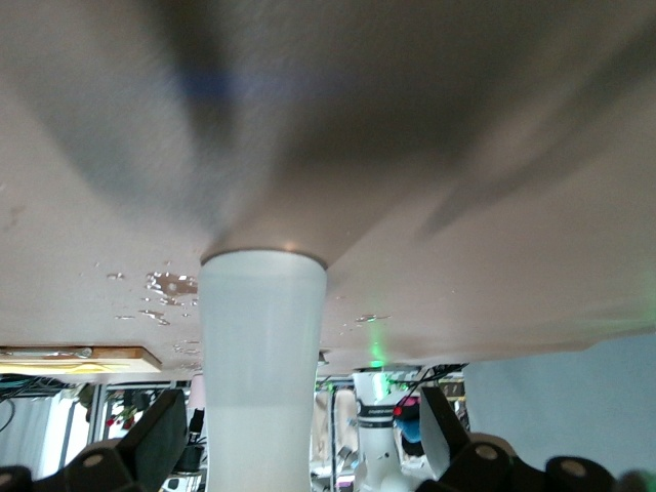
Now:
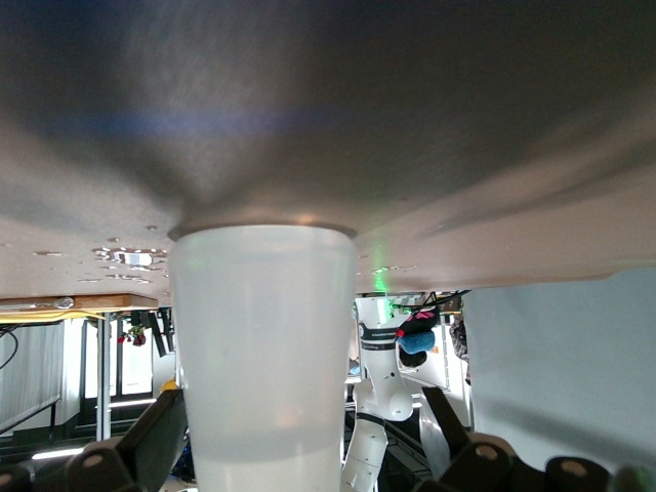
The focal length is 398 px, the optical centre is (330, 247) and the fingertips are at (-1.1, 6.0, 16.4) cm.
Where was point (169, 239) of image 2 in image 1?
[199, 263]
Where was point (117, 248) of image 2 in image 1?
[163, 273]
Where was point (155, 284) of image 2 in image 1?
[171, 329]
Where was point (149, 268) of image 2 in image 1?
[174, 302]
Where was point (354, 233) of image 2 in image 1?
[326, 263]
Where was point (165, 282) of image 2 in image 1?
[181, 326]
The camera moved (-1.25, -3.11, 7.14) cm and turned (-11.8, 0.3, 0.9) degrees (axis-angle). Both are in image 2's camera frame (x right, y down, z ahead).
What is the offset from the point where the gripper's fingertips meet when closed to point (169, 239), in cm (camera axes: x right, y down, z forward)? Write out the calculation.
Same point in image 1: (199, 263)
Lens distortion: small
Corrected for the turn = (199, 263) rotated by (11.8, -0.3, -0.9) degrees = (195, 182)
Parallax in y = 182 - 239 = -57 px
Pixels from centre = 182 - 247 = -65 px
Depth = (focal length · move down - pixels from centre · move ahead) / parallax = (398 · (-3.11) - (-65) · 7.14) / (-57) = (-1237.78 - (-464.1)) / (-57) = -773.68 / (-57) = 13.6 cm
Right of the camera = (x - centre x) · depth / focal length = (169 - 330) · 13.6 / 398 = -5.5 cm
Down from the camera = (y - centre y) · depth / focal length = (239 - 247) · 13.6 / 398 = -0.3 cm
From the fingertips = (right, down, depth) - fingertips = (-5.5, -0.3, 13.6) - (-1.1, 6.0, 16.4) = (-4.4, -6.3, -2.8) cm
Would the fingertips close on that exact spot? no
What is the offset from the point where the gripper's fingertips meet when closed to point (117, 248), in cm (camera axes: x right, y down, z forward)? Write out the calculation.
Same point in image 1: (163, 273)
Lens distortion: small
Corrected for the turn = (163, 273) rotated by (11.8, -0.3, -0.9) degrees = (159, 193)
Parallax in y = 193 - 248 = -55 px
Pixels from centre = 193 - 247 = -54 px
Depth = (focal length · move down - pixels from centre · move ahead) / parallax = (398 · (-3.11) - (-54) · 7.14) / (-55) = (-1237.78 - (-385.56)) / (-55) = -852.22 / (-55) = 15.5 cm
Right of the camera = (x - centre x) · depth / focal length = (117 - 330) · 15.5 / 398 = -8.3 cm
Down from the camera = (y - centre y) · depth / focal length = (248 - 247) · 15.5 / 398 = 0.0 cm
From the fingertips = (right, down, depth) - fingertips = (-8.3, 0.0, 15.5) - (-1.1, 6.0, 16.4) = (-7.2, -6.0, -0.9) cm
Would the fingertips close on that exact spot? no
